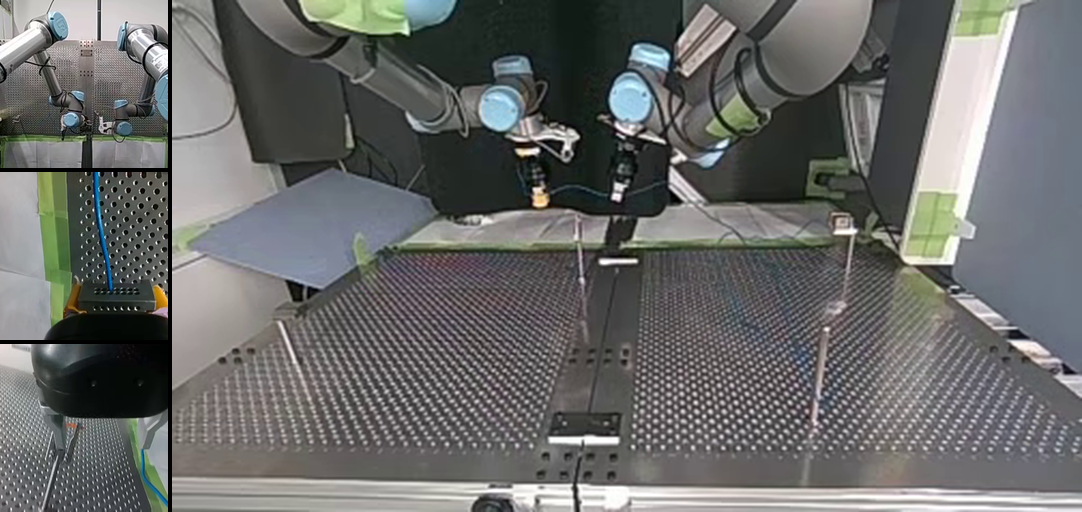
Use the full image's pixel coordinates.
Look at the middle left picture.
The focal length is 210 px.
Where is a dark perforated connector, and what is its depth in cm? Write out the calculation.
Location: (116, 294)
Edge pixels: (78, 296), (154, 296)
Apparent size = 154 - 78 = 76 px
Physical size: about 4.0 cm
Depth = focal length * physical size / apparent size = 210 * 4.0 / 76 = 11.1 cm
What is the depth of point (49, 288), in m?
0.393
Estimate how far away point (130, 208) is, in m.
0.306
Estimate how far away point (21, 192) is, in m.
0.343
